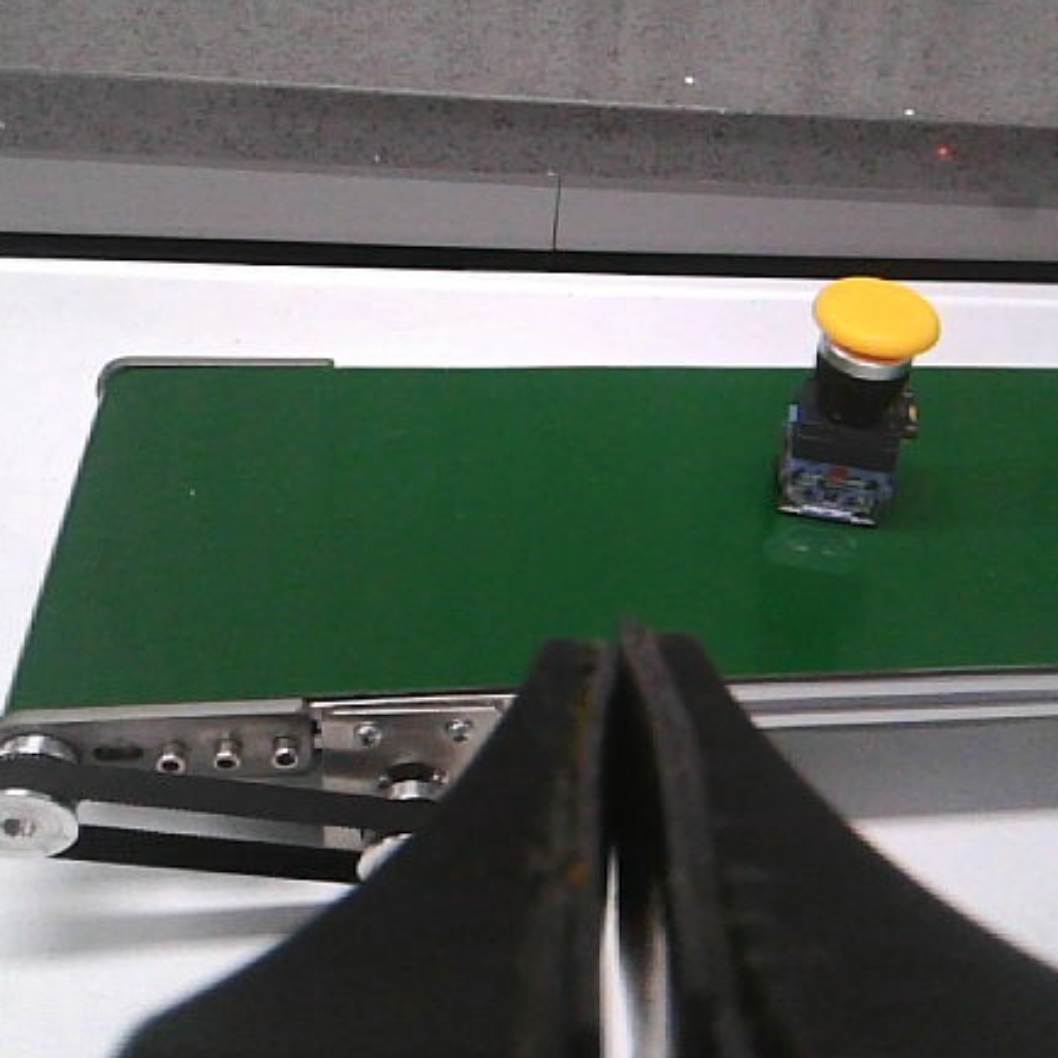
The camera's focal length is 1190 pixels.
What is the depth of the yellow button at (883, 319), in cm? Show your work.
Physical size ≈ 3.5 cm
Edge pixels: (817, 319), (937, 319)
Size in pixels = 937 − 817 = 120 px
Distance from the camera = focal length × physical size / size in pixels = 1190 × 3.5 / 120 = 34.7 cm
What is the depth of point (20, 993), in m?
0.319
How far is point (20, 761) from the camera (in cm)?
29.2
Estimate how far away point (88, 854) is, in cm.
30.9
